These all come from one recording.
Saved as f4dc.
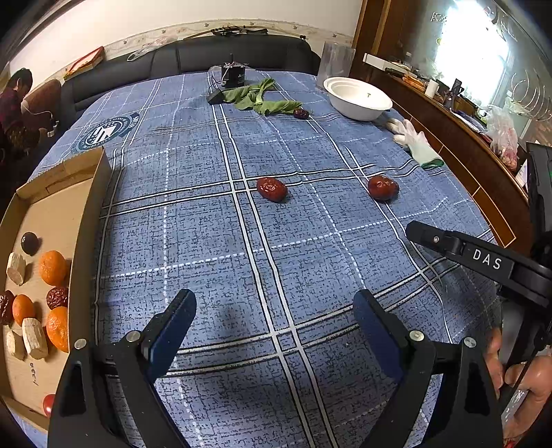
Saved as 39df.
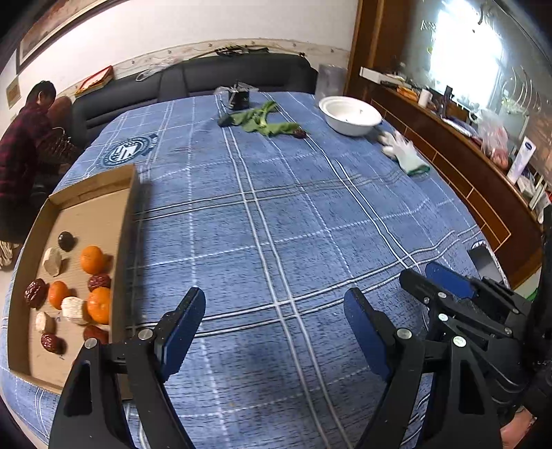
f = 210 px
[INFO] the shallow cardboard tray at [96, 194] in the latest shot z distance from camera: 25.2 centimetres
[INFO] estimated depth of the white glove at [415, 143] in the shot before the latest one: 31.2 centimetres
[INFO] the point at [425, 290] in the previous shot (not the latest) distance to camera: 16.2 centimetres
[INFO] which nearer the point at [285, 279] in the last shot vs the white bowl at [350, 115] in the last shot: the point at [285, 279] in the last shot
